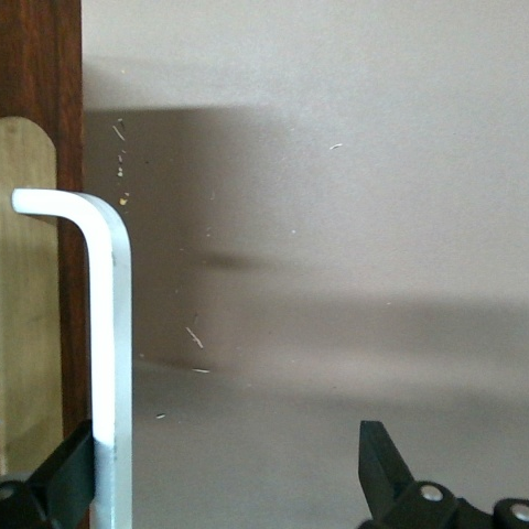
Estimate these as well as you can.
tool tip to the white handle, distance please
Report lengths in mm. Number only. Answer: 94
